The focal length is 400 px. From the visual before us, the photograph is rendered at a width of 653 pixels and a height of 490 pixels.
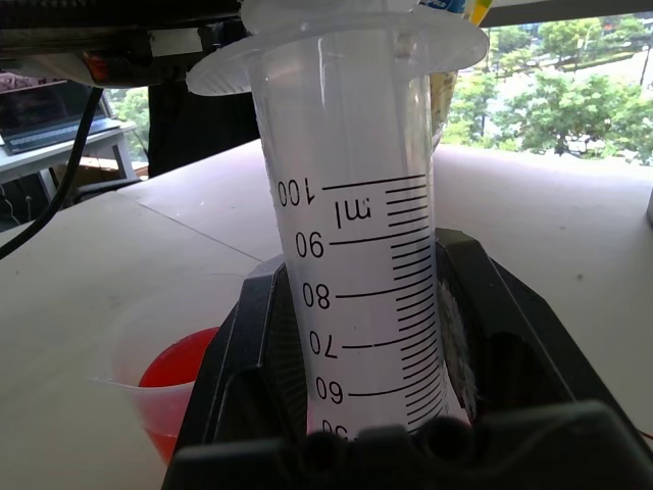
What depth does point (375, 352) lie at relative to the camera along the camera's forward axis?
8.1cm

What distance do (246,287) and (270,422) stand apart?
2.9 cm

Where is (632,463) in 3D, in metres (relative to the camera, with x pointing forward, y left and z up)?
(0.048, -0.037, -0.026)

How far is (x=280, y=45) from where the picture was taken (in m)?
0.072

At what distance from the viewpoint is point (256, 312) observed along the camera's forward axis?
0.075m

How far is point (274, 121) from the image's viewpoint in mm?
78

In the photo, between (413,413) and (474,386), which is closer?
(474,386)

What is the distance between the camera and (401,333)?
81 mm

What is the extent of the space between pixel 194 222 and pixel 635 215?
0.468 metres

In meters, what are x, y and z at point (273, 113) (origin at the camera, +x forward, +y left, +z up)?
(0.078, 0.009, 0.025)

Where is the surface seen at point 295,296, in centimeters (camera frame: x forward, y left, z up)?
(8.5, 0.6, -1.1)

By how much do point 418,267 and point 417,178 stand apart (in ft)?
0.058

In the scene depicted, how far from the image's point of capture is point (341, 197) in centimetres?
7.4

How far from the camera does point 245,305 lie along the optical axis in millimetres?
78

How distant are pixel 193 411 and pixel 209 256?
345 mm

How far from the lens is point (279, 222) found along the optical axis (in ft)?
0.278

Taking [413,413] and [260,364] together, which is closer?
[260,364]

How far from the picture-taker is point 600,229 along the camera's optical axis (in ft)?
1.245

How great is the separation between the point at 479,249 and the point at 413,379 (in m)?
0.030
